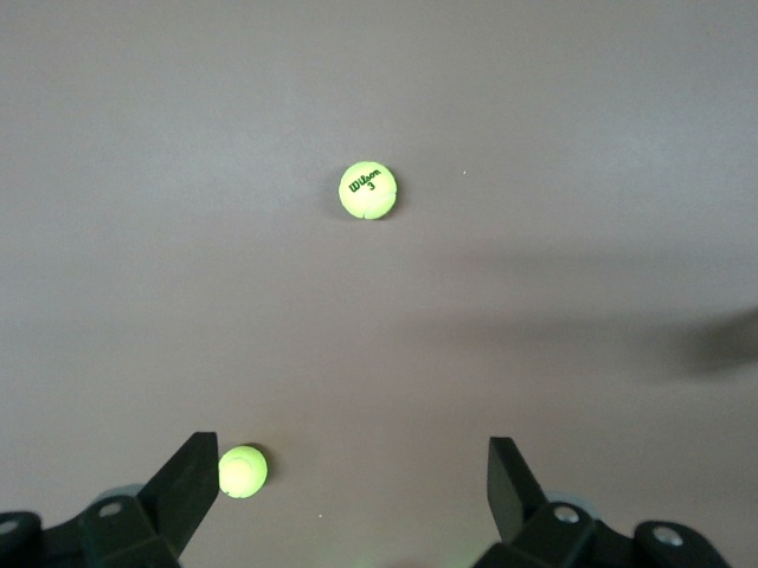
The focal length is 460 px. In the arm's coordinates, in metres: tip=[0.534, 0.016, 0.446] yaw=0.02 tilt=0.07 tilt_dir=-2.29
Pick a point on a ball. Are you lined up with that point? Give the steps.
Ball: pixel (367, 184)
Going straight down, the gripper lands at: (392, 287)
Gap right in the image ≈ -0.023 m
Gap up in the image ≈ 0.129 m
Image right, in the arm's axes = (cos(yaw), sin(yaw)) = (cos(0.02), sin(0.02)) = (1.000, 0.020)
Image up, in the arm's axes = (-sin(yaw), cos(yaw)) = (-0.020, 1.000)
Move = gap right · image right + gap up · image up = -0.023 · (1.000, 0.020) + 0.129 · (-0.020, 1.000) = (-0.026, 0.129) m
Goal = tip + move = (0.534, 0.016) + (-0.026, 0.129) = (0.508, 0.145) m
Length of the move = √((-0.026)² + 0.129²) = 0.132 m
Lined up (within 0.02 m)? 0.132 ≥ 0.02, so no
